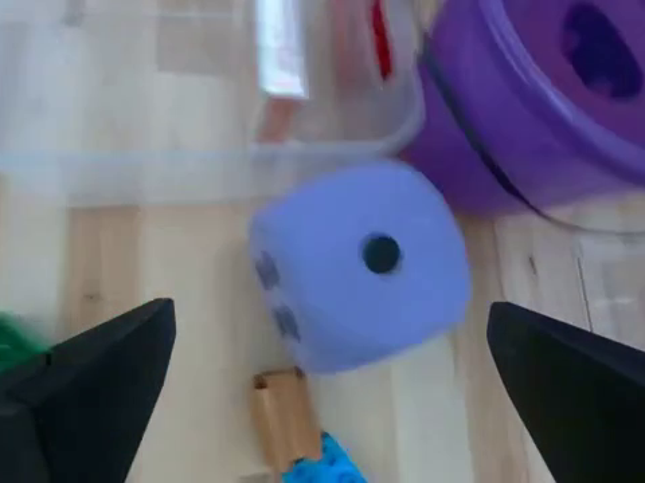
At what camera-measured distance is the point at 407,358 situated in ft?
0.840

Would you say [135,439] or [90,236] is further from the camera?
[90,236]

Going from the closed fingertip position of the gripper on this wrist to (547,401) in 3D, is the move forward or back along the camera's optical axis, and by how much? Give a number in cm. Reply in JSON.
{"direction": "back", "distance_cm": 2.1}

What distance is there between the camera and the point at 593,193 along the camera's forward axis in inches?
6.99

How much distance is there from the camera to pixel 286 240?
6.80 inches

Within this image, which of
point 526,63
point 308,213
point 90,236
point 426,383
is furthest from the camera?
point 426,383

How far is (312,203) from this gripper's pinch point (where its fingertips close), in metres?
0.076

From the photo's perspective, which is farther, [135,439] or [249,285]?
[249,285]

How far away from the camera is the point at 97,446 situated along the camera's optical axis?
0.235 feet

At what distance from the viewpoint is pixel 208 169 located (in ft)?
0.633

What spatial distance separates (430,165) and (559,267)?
0.119 m

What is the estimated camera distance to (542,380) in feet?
0.297

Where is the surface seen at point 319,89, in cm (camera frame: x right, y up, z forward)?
(-0.3, 9.7, 27.9)

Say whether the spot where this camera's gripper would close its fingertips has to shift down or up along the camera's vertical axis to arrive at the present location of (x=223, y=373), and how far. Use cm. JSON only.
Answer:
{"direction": "down", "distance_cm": 5.1}

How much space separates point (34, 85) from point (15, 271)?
10.6 centimetres

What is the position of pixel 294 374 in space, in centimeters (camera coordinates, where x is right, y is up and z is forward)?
(-1.4, -6.5, 21.3)

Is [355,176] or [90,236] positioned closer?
[355,176]

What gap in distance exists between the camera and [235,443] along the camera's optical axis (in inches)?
8.75

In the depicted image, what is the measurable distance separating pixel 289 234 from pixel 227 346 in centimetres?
9.2

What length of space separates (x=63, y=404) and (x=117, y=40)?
25.4 centimetres

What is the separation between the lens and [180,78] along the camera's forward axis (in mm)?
258

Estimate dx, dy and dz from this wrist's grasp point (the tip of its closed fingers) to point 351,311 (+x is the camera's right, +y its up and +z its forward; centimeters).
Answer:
(0.8, -0.8, 5.9)

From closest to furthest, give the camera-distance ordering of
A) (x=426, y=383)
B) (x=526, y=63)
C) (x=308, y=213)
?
(x=526, y=63) < (x=308, y=213) < (x=426, y=383)

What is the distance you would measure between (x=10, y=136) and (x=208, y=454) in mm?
201

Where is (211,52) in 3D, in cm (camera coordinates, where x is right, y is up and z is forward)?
(-6.9, 11.7, 26.7)

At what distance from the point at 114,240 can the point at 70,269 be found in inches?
1.04

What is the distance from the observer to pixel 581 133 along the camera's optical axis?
147 millimetres
